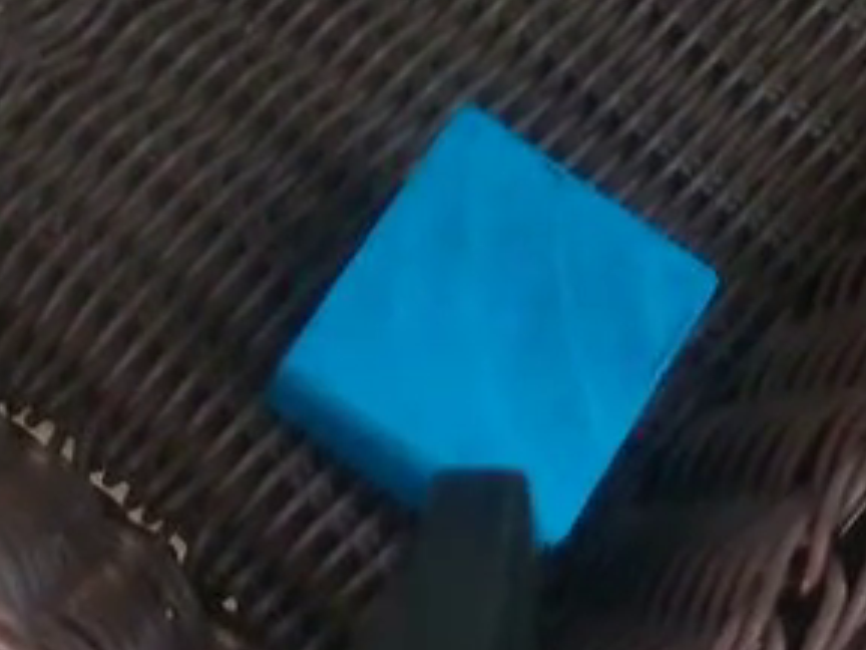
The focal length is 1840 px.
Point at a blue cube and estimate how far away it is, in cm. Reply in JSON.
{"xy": [506, 323], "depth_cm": 27.7}
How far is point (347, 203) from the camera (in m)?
0.335
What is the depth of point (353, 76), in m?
0.345
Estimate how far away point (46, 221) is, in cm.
32.6
